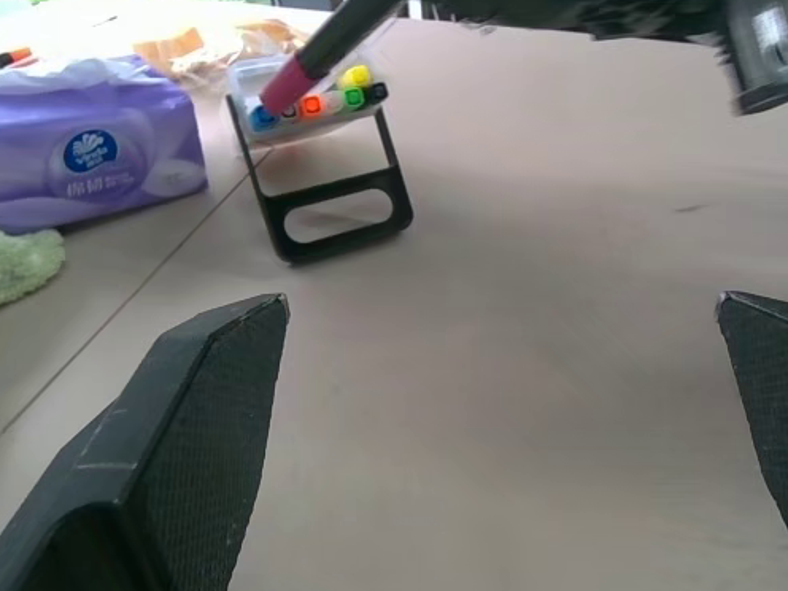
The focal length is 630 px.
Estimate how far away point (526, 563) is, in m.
0.201
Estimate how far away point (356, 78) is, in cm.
29.7
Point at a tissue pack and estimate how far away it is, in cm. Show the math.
Position in the image: (88, 139)
Opposite edges: (57, 70), (82, 220)
Size in pixels = √((82 − 57)² + (220 − 70)²) = 152 px
True size ≈ 7.9 cm
Distance = focal length × true size ÷ size in pixels = 630 × 7.9 ÷ 152 = 32.7 cm
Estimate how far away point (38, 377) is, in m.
0.258
